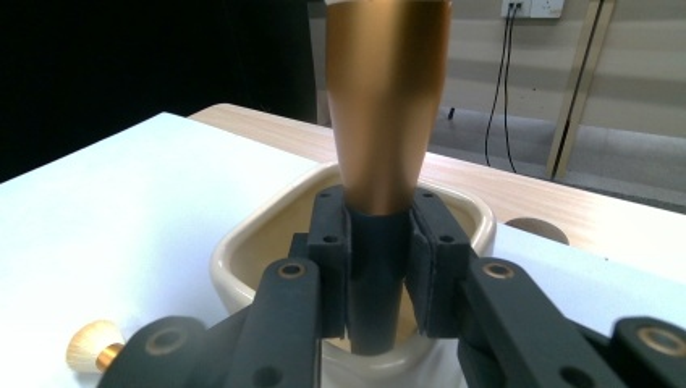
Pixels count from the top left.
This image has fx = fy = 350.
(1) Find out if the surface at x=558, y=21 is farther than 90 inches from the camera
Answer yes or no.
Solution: No.
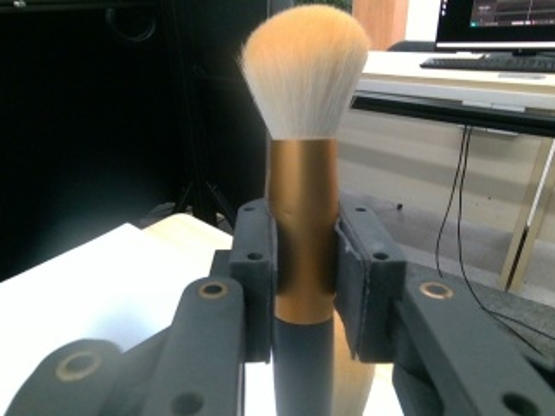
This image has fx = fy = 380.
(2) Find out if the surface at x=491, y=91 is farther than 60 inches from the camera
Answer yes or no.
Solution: No.
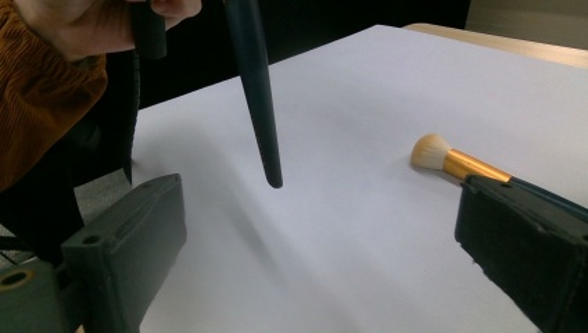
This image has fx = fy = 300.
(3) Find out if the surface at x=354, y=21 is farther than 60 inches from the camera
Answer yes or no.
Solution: No.
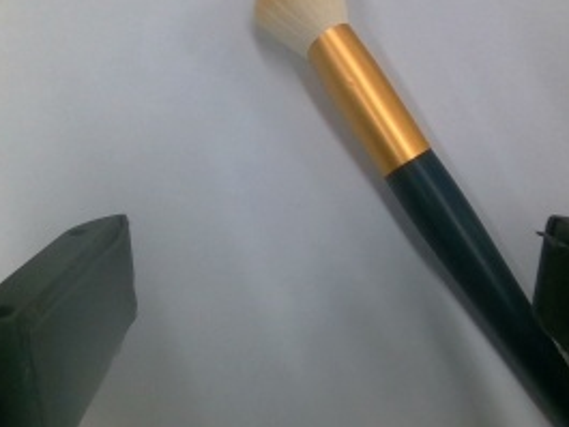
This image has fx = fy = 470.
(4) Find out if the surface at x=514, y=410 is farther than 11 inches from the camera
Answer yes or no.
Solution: No.
